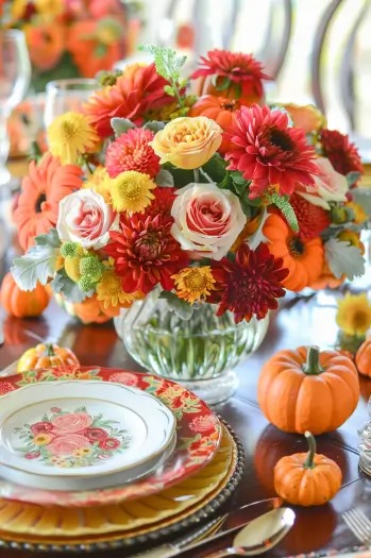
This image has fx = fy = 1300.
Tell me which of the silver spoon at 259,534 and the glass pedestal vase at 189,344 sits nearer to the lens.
silver spoon
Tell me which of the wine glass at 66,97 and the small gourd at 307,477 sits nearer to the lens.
small gourd
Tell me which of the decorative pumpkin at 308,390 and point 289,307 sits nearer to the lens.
decorative pumpkin at 308,390
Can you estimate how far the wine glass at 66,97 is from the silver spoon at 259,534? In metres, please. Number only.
0.85
